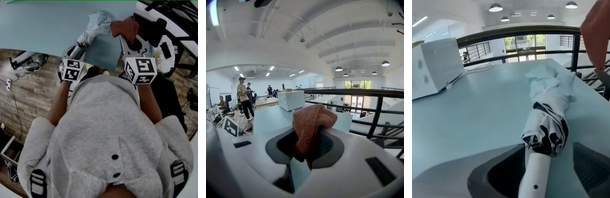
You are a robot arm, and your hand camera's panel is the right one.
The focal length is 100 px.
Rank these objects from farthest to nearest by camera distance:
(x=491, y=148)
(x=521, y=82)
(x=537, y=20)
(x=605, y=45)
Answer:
(x=537, y=20) → (x=521, y=82) → (x=491, y=148) → (x=605, y=45)

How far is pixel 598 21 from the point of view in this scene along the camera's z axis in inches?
3.65

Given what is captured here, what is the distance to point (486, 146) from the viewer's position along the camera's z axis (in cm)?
20.7

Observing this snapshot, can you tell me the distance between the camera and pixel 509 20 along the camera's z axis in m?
5.351

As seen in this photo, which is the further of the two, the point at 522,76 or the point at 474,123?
the point at 522,76

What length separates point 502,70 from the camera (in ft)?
2.000

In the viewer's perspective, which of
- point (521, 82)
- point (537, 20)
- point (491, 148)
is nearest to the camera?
point (491, 148)

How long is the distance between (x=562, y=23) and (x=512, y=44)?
3.580m

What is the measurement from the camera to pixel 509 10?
4.839 meters

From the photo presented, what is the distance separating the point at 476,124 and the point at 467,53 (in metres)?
5.492

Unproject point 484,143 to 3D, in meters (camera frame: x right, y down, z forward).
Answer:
(-0.062, 0.095, 0.216)

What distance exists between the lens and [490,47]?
21.761 feet

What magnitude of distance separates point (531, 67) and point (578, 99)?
1.278 ft

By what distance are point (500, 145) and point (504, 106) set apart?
129mm

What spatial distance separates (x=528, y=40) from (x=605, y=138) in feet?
22.242

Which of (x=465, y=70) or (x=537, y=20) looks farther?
(x=537, y=20)

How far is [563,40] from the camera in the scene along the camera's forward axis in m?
4.463

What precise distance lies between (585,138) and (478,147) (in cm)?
22.5

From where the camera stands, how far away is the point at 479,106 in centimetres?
34.1

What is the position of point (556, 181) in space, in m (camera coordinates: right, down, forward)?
(0.056, 0.128, 0.112)

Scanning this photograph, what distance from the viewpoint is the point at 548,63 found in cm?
60.0

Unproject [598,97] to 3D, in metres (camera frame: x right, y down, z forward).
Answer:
(0.266, -0.002, 0.215)

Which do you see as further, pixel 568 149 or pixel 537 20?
pixel 537 20
